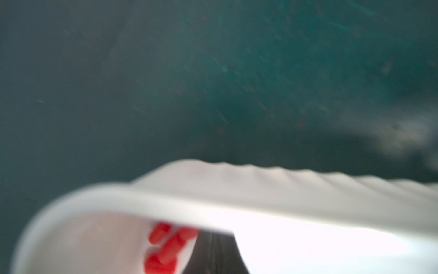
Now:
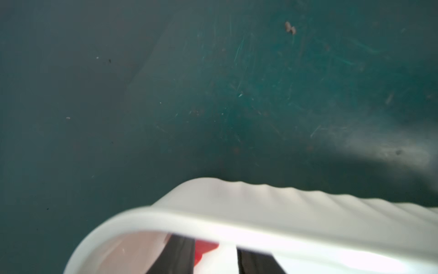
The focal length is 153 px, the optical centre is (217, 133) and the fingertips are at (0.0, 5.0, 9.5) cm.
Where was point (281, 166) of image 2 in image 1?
[270, 146]
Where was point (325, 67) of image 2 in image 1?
[317, 33]
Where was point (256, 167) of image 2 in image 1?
[243, 148]
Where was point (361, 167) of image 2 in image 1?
[355, 144]
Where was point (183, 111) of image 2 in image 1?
[163, 91]
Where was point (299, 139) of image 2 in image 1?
[288, 116]
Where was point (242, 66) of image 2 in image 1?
[226, 36]
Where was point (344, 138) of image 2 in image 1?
[337, 113]
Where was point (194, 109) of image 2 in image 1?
[175, 88]
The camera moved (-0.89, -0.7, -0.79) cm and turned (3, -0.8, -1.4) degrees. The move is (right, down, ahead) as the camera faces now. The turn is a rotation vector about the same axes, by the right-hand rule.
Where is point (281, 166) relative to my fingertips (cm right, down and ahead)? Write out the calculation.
Same point in image 1: (270, 146)
Lens distortion: small, but non-square pixels can throw off triangulation
Estimated depth ~ 10.1 cm
Right of the camera ~ 4.3 cm
Down from the camera ~ 2.0 cm
From the fingertips = (right, down, depth) - fingertips = (4.3, 2.0, 10.1) - (0.0, 5.0, 9.5) = (4.3, -3.0, 0.6) cm
Between the fingers? no
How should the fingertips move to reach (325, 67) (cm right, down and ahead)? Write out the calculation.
Same point in image 1: (317, 33)
Lens distortion: small, but non-square pixels can throw off triangulation
Estimated depth ~ 9.2 cm
Right of the camera ~ 6.5 cm
Down from the camera ~ -3.7 cm
From the fingertips = (right, down, depth) - fingertips = (6.5, -3.7, 9.2) - (0.0, 5.0, 9.5) = (6.5, -8.7, -0.3) cm
Between the fingers? no
